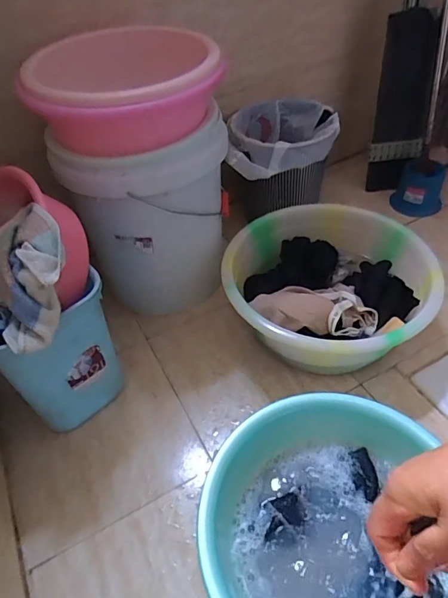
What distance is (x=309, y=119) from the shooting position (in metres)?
0.99

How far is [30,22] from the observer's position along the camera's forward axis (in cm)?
71.2

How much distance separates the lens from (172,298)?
86.7cm

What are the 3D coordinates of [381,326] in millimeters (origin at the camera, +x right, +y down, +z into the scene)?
(289, 50, 771)

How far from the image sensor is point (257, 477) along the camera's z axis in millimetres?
618

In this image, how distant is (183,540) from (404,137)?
1.02m

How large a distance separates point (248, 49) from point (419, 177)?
0.51 meters

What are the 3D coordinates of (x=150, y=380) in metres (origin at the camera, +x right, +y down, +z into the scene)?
(-0.139, 0.154, 0.795)

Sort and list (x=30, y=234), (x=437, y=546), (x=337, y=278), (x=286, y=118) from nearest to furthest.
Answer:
(x=437, y=546) < (x=30, y=234) < (x=337, y=278) < (x=286, y=118)

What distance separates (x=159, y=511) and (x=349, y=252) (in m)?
0.61

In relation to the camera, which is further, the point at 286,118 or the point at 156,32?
the point at 286,118

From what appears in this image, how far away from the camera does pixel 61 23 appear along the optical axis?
73.4 centimetres

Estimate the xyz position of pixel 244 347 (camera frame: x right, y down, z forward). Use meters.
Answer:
(0.040, 0.095, 0.833)

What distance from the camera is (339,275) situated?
2.858 ft

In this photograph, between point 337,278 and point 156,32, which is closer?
point 156,32

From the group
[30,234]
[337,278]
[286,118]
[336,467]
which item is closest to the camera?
[30,234]

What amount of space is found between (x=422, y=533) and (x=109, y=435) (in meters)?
0.58

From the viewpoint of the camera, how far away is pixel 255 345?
834 millimetres

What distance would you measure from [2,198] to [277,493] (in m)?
0.58

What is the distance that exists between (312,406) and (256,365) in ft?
0.68

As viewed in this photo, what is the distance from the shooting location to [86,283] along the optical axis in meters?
0.61

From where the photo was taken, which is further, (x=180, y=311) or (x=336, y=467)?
(x=180, y=311)

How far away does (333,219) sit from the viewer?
0.89 m
